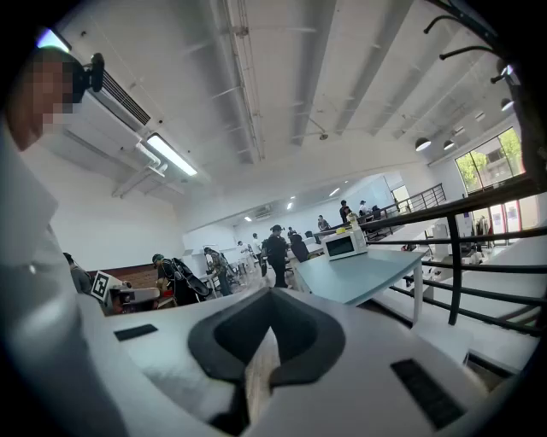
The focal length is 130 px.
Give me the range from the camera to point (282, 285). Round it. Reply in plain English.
The image puts point (282, 285) at a depth of 2.7 m.
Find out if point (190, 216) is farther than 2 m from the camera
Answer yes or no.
yes
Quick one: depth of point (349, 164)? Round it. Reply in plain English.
Seen from the camera, point (349, 164) lies at a depth of 3.4 m.
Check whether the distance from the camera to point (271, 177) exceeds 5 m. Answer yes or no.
no
